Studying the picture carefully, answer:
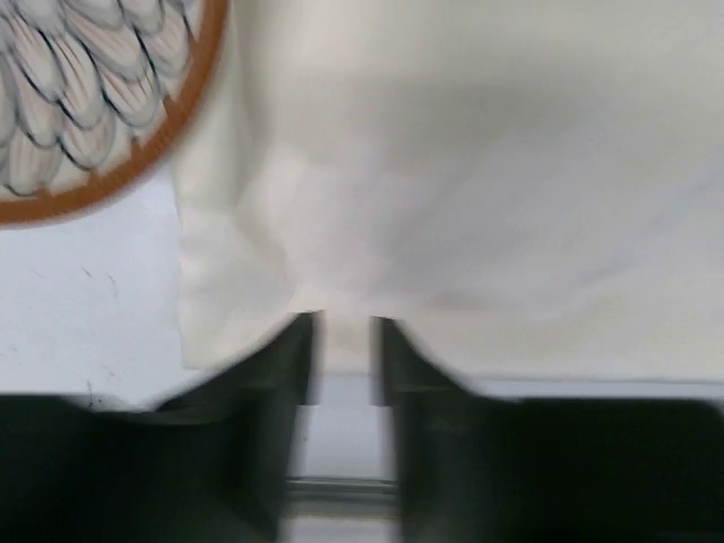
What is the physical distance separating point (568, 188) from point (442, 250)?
0.203ft

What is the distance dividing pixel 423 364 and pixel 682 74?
159 mm

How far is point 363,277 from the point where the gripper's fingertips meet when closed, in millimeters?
76

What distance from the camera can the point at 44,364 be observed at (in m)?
0.261

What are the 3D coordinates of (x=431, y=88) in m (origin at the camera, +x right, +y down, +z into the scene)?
(0.027, -0.073, 0.174)

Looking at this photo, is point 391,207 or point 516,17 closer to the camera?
point 516,17

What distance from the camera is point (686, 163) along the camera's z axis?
187 mm

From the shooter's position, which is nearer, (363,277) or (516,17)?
(516,17)

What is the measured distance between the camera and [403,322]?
24.0 centimetres

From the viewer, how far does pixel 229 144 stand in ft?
0.596

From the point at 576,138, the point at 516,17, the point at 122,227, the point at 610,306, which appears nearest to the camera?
the point at 516,17

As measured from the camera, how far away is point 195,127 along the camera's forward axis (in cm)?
17.2

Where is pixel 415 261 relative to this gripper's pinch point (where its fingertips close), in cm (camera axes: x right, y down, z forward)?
(3.2, -2.3, 6.9)

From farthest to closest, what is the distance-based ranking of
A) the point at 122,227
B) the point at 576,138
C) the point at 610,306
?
the point at 610,306, the point at 122,227, the point at 576,138

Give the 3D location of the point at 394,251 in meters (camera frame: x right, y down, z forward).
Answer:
(0.016, -0.012, 0.215)

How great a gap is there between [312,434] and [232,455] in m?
0.256

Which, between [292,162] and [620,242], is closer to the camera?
[292,162]

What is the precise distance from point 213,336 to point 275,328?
0.119 feet

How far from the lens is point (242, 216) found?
0.664 feet

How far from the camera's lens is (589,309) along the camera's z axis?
23.6 cm

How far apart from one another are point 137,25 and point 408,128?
0.349ft

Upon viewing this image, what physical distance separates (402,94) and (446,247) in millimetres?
74

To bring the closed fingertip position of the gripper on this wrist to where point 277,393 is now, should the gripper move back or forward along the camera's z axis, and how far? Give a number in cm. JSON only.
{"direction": "back", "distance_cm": 6.0}

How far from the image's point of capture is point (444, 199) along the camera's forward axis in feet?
0.657

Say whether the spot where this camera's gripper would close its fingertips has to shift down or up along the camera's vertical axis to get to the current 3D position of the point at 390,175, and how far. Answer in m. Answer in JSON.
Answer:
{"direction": "up", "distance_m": 0.060}

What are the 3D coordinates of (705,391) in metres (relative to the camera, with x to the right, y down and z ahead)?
(0.218, 0.074, 0.279)

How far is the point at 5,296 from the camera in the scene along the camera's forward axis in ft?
0.761
